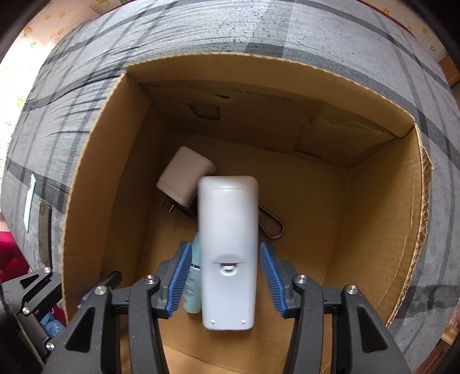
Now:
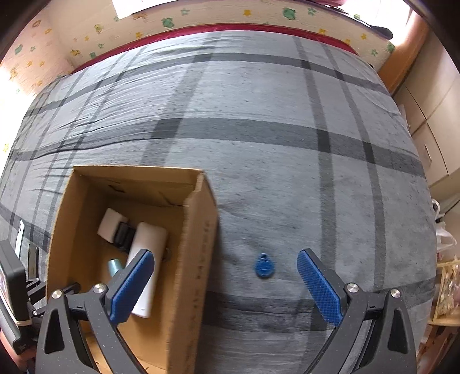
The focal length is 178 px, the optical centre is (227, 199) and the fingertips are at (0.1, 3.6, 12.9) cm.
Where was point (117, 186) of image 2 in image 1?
[208, 105]
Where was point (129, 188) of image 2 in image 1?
[233, 111]
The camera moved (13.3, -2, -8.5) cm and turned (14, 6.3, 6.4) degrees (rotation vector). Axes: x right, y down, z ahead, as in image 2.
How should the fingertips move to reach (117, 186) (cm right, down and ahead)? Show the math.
Match in image 1: (208, 105)
Lens distortion: too large to triangulate
Depth by eye: about 22.7 cm
Right of the camera: about -16.3 cm
Down from the camera: about -1.9 cm
Offset = (right, down, depth) - fingertips = (-16.3, -1.9, 22.7) - (0.1, 3.6, 12.9) = (-16.4, -5.5, 9.8) cm
If I closed now, would that point be between the fingertips? no
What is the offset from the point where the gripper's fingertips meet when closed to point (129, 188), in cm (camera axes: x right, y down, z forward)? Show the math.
Match in image 1: (233, 111)
Lens distortion: too large to triangulate
Depth by eye: about 22.7 cm
Right of the camera: about -14.0 cm
Down from the camera: about -1.5 cm
Offset = (right, down, depth) - fingertips = (-14.0, -1.5, 22.7) - (0.1, 3.6, 12.9) = (-14.1, -5.1, 9.8) cm
If I closed now, would that point be between the fingertips? no
